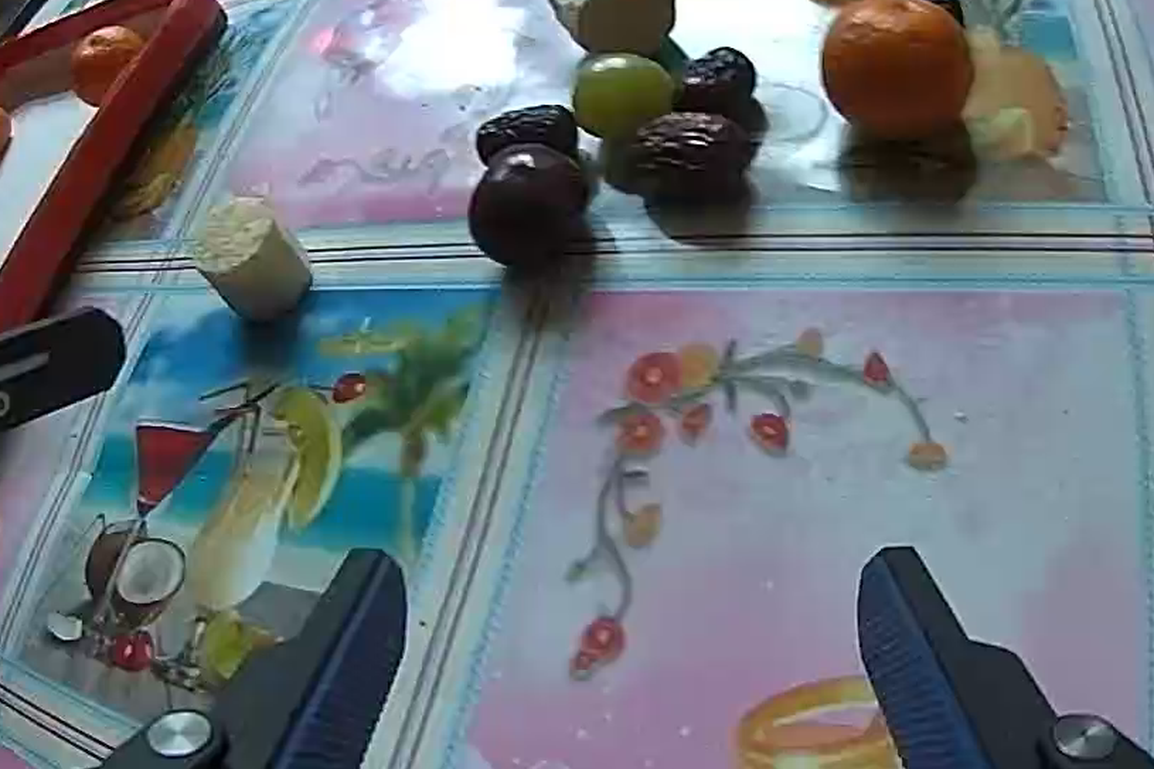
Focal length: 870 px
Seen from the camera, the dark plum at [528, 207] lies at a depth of 20.1 cm.
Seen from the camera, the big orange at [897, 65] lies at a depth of 18.3 cm.
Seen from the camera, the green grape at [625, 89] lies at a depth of 21.6 cm.
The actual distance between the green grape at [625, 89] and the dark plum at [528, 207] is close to 4.3 cm.
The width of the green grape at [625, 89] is 2.7 cm.
